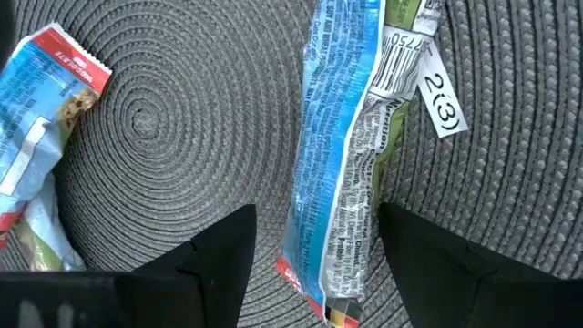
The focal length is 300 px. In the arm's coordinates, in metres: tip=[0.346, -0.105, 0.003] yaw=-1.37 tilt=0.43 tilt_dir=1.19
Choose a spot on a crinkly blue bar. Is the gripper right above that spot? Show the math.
Crinkly blue bar: at (337, 164)
Spot straight below the gripper: (320, 218)
Gap right in the image ≈ 0.009 m
Gap up in the image ≈ 0.022 m
Image right, in the arm's axes = (cos(yaw), sin(yaw)) = (cos(-1.37), sin(-1.37)) = (0.199, -0.980)
Image up, in the arm's axes = (-sin(yaw), cos(yaw)) = (0.980, 0.199)
Move = gap right * image right + gap up * image up = 0.009 * (0.199, -0.980) + 0.022 * (0.980, 0.199) = (0.023, -0.004) m
New position = tip + move = (0.346, -0.105) + (0.023, -0.004) = (0.369, -0.109) m
Distance to move = sqrt(0.023^2 + (-0.004)^2) = 0.023 m
Lined up (within 0.02 m)? 0.023 >= 0.02, so no
